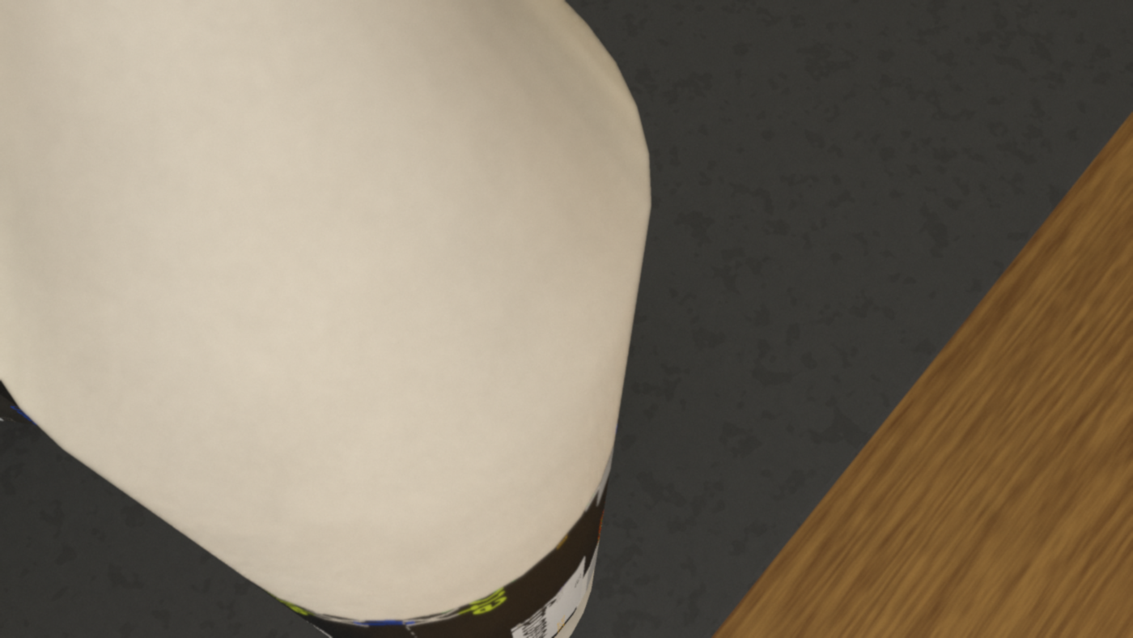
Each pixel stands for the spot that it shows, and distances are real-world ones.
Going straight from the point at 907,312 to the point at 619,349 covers 10.6 inches.
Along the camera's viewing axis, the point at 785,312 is 15.2 inches out.
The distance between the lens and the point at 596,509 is 8.6 inches.
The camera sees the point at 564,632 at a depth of 12.4 inches.
